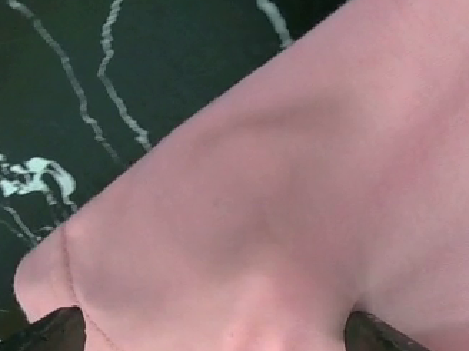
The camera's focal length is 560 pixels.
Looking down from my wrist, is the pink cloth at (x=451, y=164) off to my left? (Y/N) N.
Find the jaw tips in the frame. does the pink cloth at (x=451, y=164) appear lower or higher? Higher.
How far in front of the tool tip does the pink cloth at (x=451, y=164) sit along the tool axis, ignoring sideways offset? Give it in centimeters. 0.5
